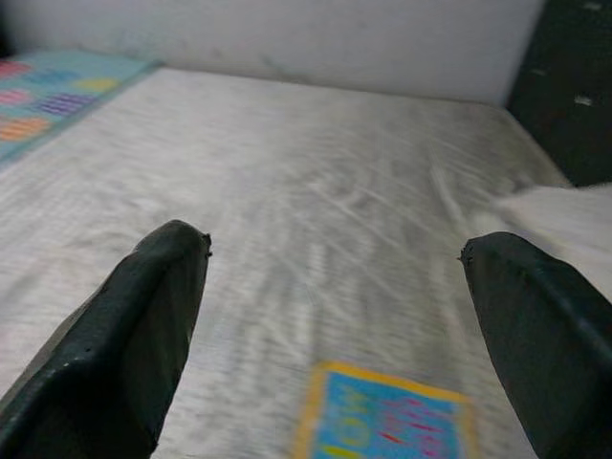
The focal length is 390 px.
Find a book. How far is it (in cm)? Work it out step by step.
Position in the image: (392, 420)
Endpoints: (303, 410), (468, 410)
Size in pixels = 468 - 303 = 165 px
True size ≈ 19.5 cm
Depth = focal length × true size / size in pixels = 390 × 19.5 / 165 = 46.1 cm
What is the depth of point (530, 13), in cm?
113.9
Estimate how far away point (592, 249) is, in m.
0.484
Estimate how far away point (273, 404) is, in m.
0.444
